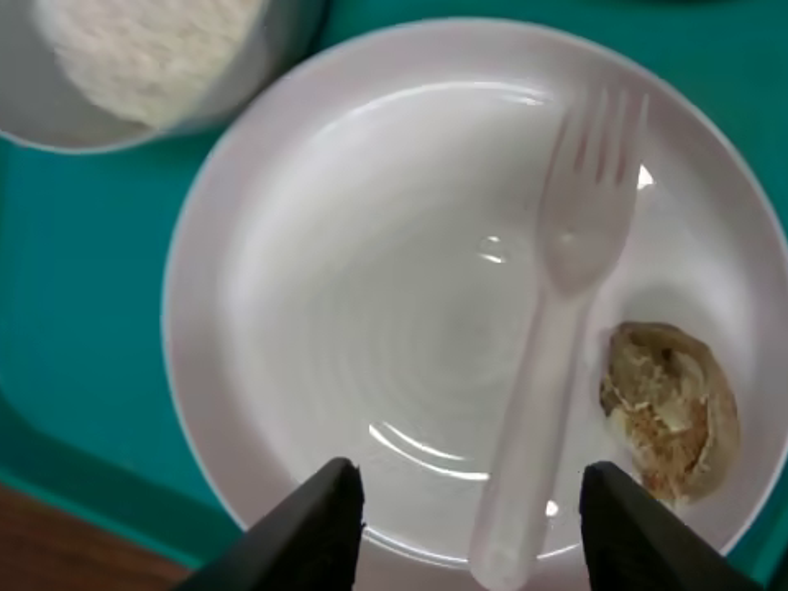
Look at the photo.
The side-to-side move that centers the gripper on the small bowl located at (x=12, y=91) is 136 mm left.
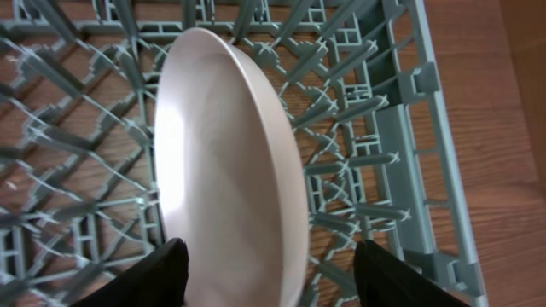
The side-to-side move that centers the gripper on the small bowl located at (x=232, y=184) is 24 mm left.
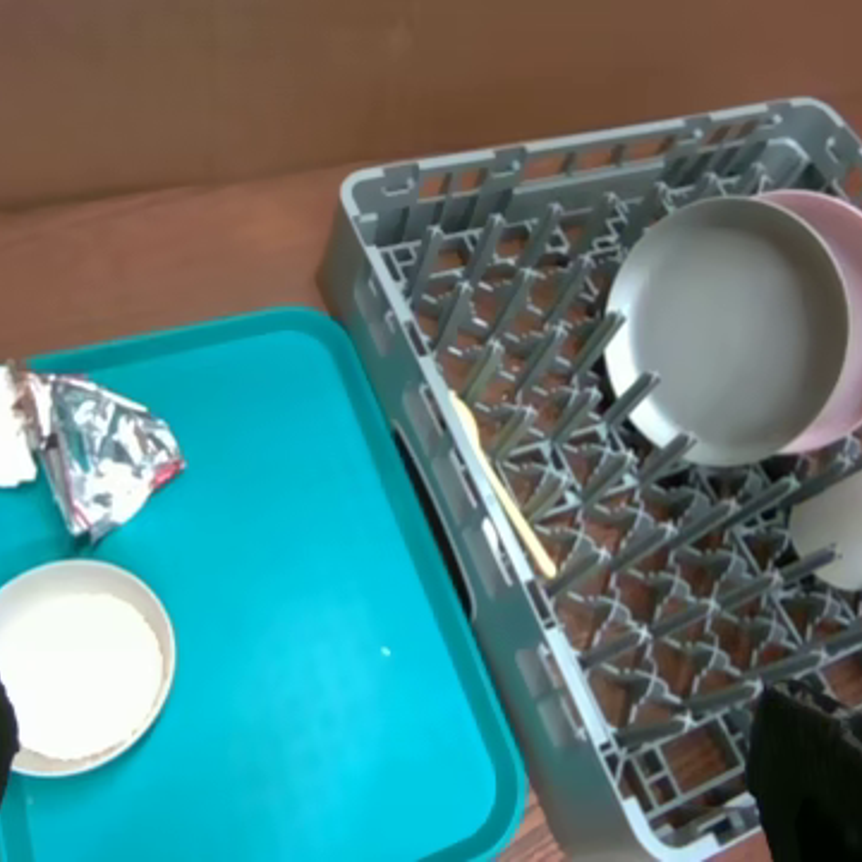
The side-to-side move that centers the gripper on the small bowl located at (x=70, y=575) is 195 mm left.
